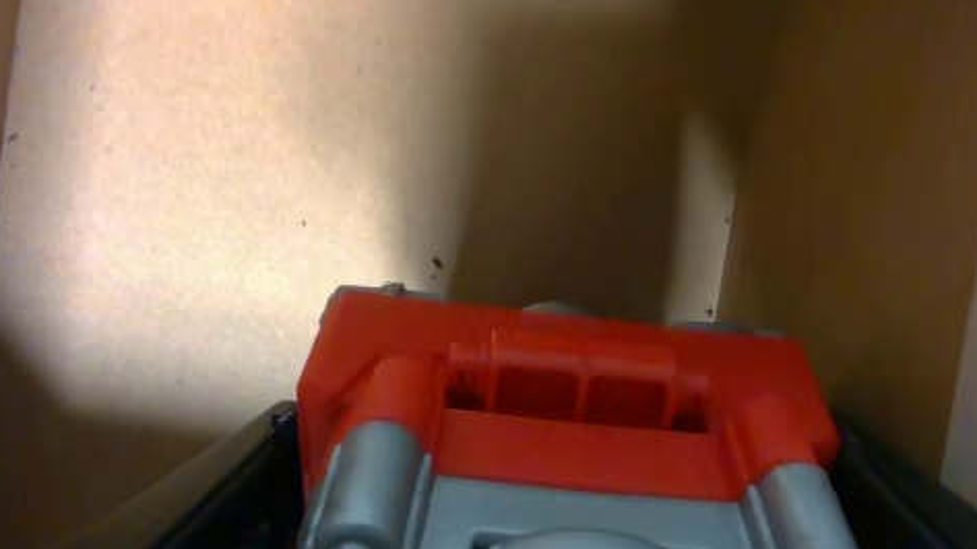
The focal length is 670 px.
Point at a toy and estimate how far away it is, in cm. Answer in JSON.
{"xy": [566, 426], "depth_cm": 7.6}
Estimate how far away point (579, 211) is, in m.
0.17
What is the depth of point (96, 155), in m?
0.16
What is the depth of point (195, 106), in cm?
16.2
